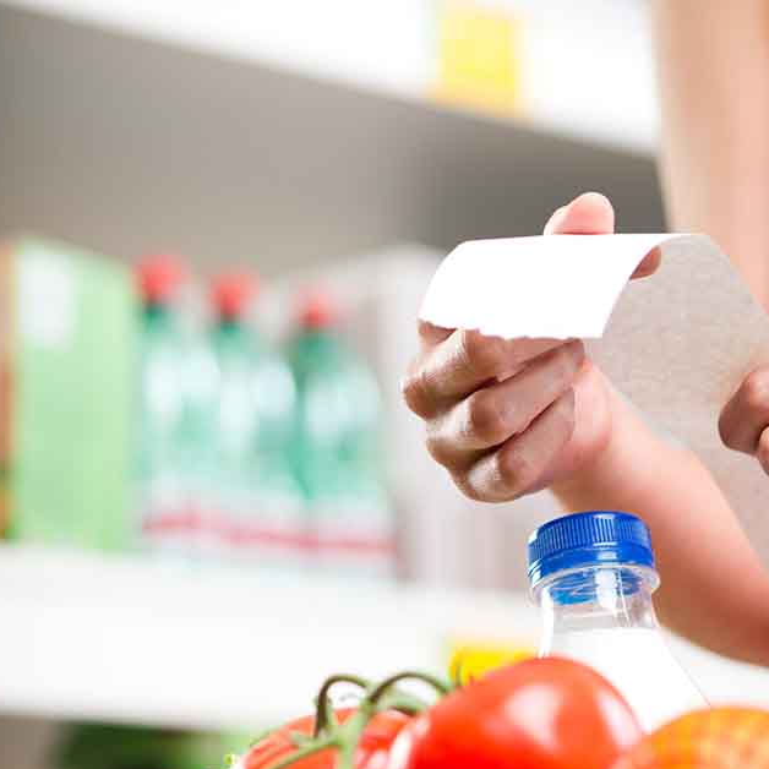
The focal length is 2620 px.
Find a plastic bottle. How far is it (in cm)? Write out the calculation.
Pixel: (174, 418)
Edge pixels: (168, 256), (176, 558)
Span in pixels = sqrt((176 - 168)**2 + (558 - 256)**2) = 302 px
Real span ~ 31.1 cm
Depth = focal length * real span / span in pixels = 2620 * 31.1 / 302 = 269.8 cm
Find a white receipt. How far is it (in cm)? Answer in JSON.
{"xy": [681, 398], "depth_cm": 123.0}
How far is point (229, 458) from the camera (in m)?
2.71
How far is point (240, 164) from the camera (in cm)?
304.2
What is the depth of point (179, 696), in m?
2.60
